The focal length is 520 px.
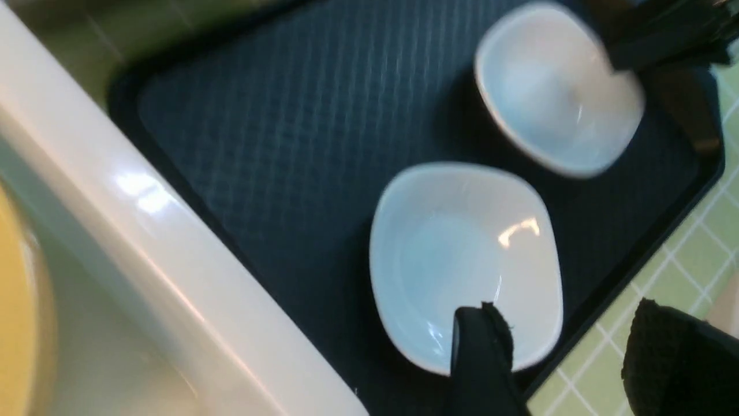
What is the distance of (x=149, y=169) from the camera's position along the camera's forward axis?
15.6cm

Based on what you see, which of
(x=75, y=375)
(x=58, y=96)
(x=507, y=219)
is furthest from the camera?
(x=507, y=219)

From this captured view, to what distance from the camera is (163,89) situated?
12.23 inches

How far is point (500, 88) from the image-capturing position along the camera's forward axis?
0.38 m

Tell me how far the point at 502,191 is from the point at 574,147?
0.08 meters

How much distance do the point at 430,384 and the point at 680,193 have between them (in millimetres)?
262

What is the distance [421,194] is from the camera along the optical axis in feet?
1.08

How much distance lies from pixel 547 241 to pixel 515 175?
0.190 feet

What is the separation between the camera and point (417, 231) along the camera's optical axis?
0.33m

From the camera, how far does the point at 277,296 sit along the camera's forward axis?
0.966 feet

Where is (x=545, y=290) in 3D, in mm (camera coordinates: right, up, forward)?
(108, -47, 325)

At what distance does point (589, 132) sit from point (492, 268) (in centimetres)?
14.0

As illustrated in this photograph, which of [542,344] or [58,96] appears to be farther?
[542,344]

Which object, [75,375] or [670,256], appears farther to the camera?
[670,256]

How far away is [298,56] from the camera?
345mm

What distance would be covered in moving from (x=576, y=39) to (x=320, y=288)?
0.29 m

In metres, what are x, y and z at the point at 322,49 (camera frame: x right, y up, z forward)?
(-0.033, 0.112, 0.352)

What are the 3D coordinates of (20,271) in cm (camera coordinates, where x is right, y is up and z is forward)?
(-11.7, -1.9, 17.4)

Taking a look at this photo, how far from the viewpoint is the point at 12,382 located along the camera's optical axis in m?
0.17

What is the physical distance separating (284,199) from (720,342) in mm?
246

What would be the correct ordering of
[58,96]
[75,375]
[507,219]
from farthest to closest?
1. [507,219]
2. [75,375]
3. [58,96]

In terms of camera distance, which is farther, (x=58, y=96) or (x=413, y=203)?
(x=413, y=203)

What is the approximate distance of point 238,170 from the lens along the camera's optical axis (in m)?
0.31
